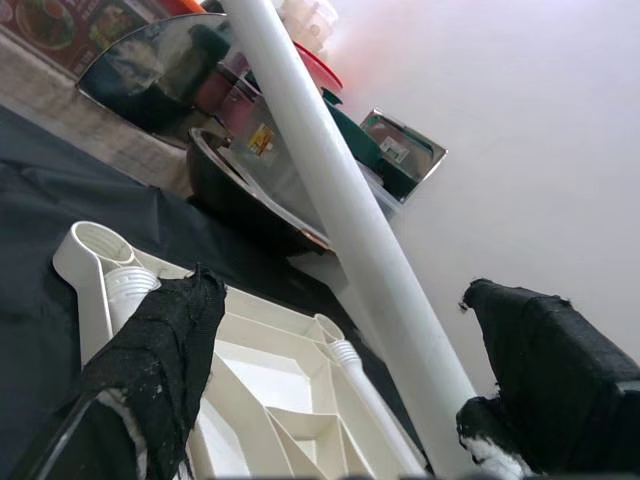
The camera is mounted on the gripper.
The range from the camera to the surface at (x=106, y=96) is 828 mm.
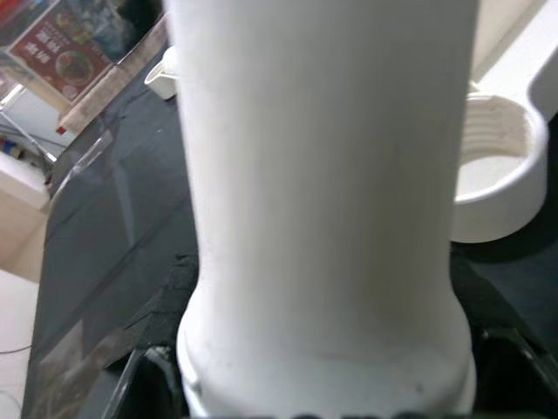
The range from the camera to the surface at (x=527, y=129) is 140 mm.
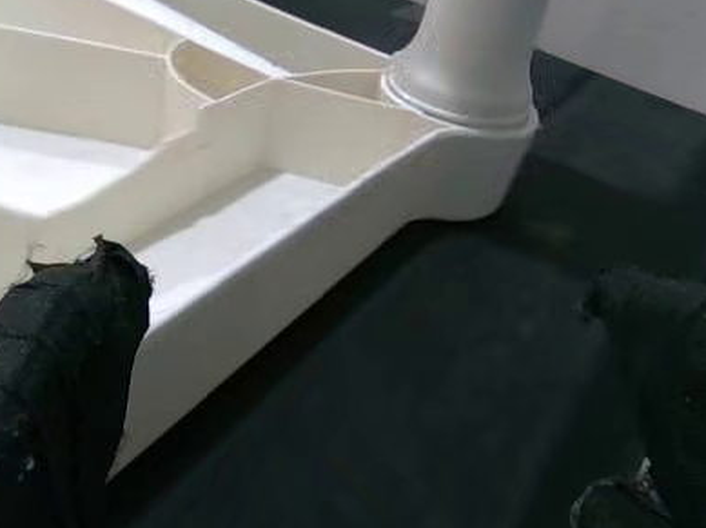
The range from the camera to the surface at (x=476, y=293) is 261 mm.
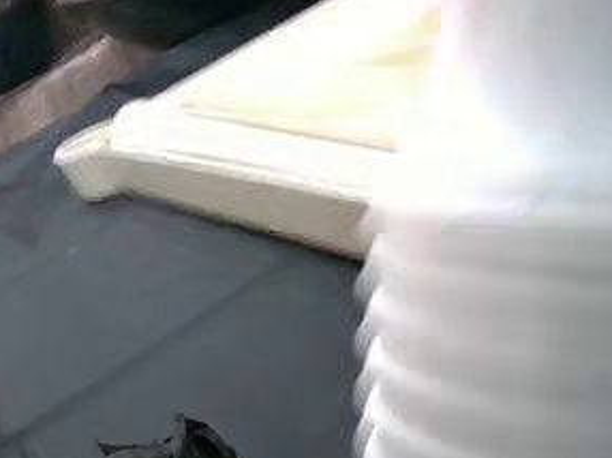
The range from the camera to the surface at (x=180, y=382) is 386 mm.
